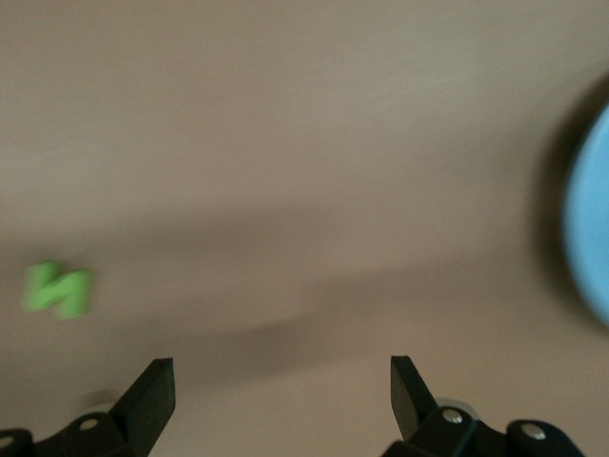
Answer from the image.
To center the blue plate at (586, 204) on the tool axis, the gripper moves 19.0 centimetres to the right and 6.8 centimetres up.
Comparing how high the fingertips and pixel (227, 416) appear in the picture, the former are higher.
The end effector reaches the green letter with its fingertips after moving 13.7 centimetres to the left, 1.4 centimetres up and 6.8 centimetres forward.
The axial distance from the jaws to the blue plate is 7.5 centimetres.
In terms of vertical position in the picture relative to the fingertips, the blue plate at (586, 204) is further up.
